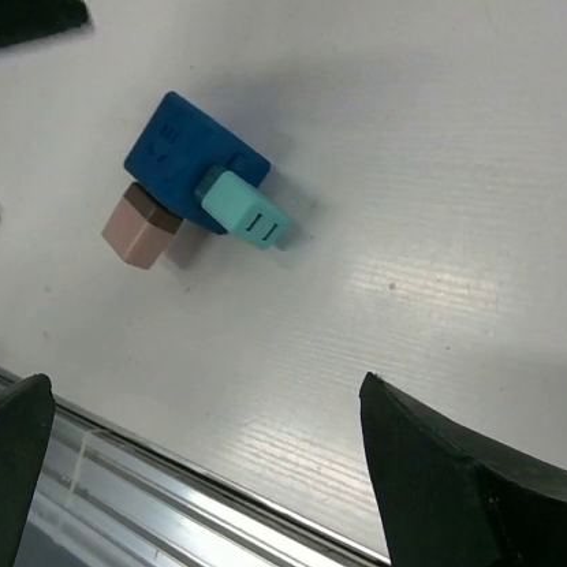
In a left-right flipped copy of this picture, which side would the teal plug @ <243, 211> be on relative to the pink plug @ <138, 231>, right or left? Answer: left
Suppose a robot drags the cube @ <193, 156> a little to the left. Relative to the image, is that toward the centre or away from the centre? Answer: away from the centre
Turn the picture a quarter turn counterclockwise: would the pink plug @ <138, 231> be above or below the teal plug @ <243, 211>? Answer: below
